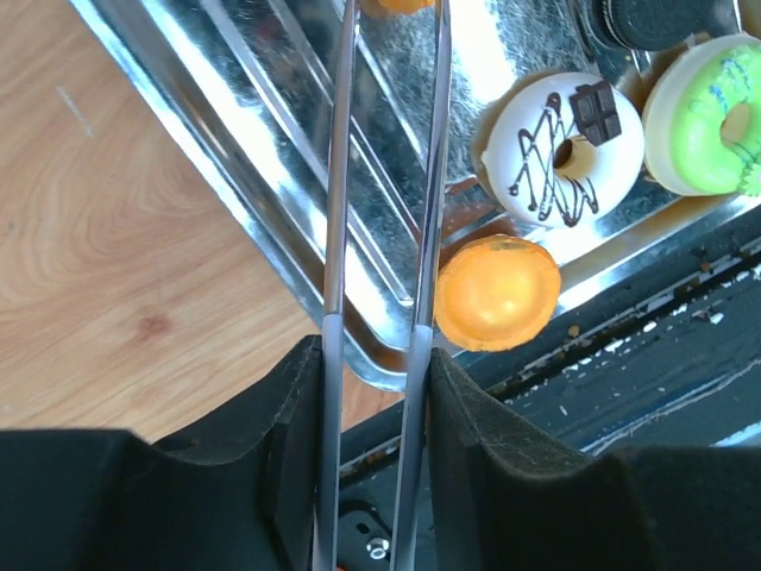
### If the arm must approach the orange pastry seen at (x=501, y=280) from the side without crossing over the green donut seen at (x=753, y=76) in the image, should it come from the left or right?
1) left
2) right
1

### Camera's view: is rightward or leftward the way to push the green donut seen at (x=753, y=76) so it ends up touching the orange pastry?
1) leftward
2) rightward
1

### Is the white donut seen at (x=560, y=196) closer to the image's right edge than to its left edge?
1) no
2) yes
2

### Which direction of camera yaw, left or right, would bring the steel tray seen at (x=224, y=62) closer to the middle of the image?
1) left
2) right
1

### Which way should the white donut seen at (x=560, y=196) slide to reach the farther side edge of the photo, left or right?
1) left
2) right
1

